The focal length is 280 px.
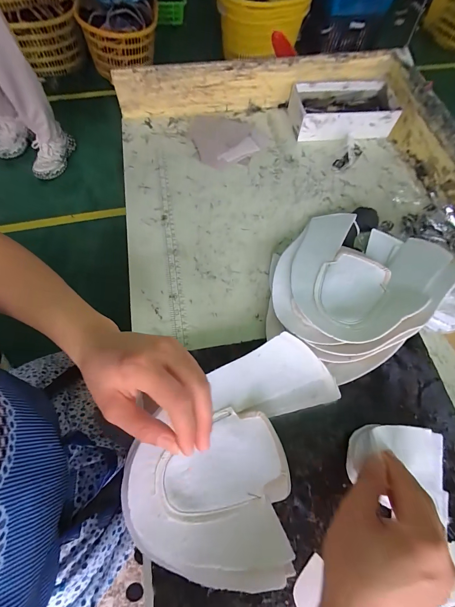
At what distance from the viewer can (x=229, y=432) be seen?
0.287m

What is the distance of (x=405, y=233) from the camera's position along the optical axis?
0.452 m

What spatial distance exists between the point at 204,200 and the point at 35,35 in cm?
211.5

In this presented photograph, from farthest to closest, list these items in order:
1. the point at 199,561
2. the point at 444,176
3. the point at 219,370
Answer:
the point at 444,176 > the point at 219,370 > the point at 199,561

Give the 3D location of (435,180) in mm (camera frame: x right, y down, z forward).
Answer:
(368, -218, 500)

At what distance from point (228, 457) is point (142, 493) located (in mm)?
83

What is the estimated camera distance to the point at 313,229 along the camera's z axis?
433 mm

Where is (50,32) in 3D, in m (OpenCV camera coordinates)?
(-1.042, -1.600, 1.668)

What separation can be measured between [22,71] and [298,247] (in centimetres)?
142.4

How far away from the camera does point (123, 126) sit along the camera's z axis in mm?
538

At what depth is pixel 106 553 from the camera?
34.9cm

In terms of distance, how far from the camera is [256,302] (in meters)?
0.401

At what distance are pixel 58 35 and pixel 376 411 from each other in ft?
8.202

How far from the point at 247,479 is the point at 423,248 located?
1.273 feet

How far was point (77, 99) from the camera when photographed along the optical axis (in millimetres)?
1747

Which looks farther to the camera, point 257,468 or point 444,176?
point 444,176

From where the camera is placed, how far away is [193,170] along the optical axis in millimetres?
501

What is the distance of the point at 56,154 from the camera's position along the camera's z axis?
1.458 m

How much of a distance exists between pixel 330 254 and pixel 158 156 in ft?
1.162

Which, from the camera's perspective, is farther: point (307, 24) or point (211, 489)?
point (307, 24)

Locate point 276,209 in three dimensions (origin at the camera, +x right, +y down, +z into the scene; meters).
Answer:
(0.083, -0.157, 0.474)

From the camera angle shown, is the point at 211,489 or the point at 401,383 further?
the point at 401,383

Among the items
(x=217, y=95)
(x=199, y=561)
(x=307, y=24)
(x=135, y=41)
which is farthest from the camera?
(x=307, y=24)
